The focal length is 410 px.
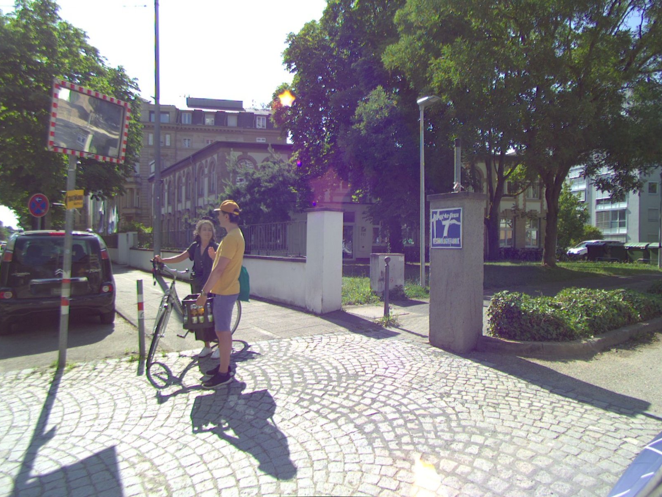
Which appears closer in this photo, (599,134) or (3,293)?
(3,293)

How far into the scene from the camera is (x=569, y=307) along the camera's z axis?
5723 millimetres

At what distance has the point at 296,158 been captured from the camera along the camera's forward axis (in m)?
22.7

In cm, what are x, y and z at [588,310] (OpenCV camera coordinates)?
(350, 81, 563)

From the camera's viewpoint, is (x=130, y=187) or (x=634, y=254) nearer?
(x=634, y=254)

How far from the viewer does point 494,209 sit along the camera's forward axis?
81.5ft

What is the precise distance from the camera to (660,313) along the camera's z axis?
22.7 ft

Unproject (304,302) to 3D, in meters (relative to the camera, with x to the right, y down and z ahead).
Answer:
(-0.53, 1.03, 8.20)

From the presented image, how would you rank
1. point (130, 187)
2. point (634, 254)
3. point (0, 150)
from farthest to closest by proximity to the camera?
point (130, 187), point (634, 254), point (0, 150)

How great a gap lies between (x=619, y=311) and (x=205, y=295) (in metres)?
5.74

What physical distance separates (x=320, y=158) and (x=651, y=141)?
14337mm

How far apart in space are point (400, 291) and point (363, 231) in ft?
58.3

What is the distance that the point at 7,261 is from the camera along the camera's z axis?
20.3ft

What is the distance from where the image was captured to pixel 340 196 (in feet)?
95.6

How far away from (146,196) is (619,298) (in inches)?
2154

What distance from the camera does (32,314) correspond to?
20.5ft

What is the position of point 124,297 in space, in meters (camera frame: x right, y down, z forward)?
(-5.06, 1.17, 10.05)

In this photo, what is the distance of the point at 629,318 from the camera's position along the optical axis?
617 cm

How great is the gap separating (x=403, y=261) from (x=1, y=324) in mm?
7559

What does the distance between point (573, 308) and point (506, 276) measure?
7813 mm

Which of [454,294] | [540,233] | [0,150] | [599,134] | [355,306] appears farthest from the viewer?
[540,233]

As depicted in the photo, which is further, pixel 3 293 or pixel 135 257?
pixel 135 257

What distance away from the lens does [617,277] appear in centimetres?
1392
